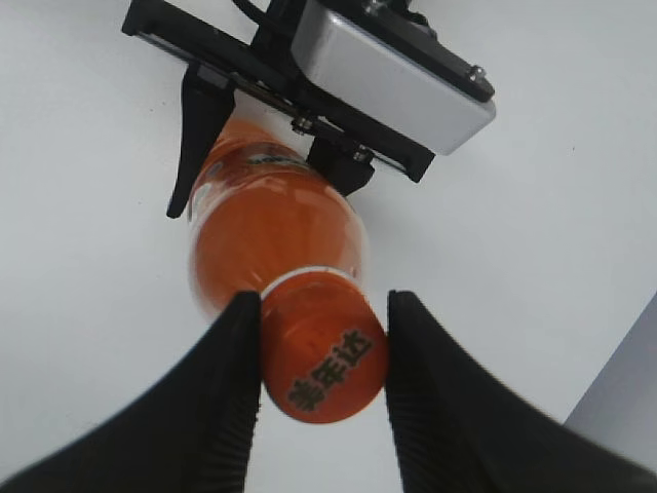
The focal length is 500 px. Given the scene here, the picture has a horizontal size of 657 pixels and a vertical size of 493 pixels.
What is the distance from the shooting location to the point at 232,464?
90 millimetres

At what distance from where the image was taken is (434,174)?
36.4cm

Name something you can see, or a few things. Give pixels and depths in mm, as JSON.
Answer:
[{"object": "orange cap", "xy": [323, 359], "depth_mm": 110}]

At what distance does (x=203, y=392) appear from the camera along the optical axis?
78 mm

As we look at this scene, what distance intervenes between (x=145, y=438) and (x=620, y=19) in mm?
417

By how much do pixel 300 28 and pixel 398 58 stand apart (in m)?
0.033

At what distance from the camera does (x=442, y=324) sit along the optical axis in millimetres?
406

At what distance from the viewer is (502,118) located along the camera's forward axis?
0.364 meters

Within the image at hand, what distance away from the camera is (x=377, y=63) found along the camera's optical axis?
0.160 metres

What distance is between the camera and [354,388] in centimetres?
11.3

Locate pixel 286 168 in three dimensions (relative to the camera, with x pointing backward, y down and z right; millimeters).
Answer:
(-180, -21, -16)

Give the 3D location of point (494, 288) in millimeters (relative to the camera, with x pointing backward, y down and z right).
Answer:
(-408, 49, 132)

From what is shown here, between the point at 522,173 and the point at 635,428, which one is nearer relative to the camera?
the point at 522,173

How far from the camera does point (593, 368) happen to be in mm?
469

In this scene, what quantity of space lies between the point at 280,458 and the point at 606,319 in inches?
12.09

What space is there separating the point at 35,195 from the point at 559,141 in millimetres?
360

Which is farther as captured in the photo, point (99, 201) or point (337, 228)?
point (99, 201)
